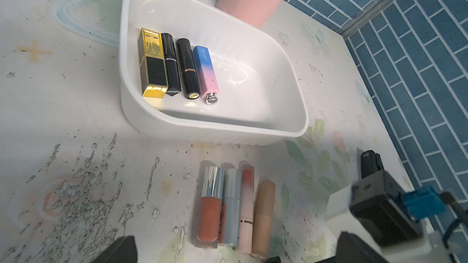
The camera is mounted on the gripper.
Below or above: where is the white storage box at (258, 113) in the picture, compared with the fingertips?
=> above
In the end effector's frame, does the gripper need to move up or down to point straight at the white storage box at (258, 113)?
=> down
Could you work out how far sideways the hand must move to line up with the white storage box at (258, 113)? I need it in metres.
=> right 0.04 m
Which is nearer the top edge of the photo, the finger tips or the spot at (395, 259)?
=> the finger tips
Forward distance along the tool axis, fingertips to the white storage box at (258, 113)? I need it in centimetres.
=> 25 cm
